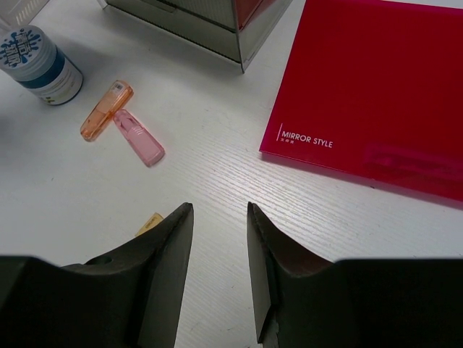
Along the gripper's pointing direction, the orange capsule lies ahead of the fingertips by twenty centimetres.
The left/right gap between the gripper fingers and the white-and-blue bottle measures twenty-one centimetres left.
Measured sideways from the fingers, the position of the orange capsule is fifteen centimetres left.
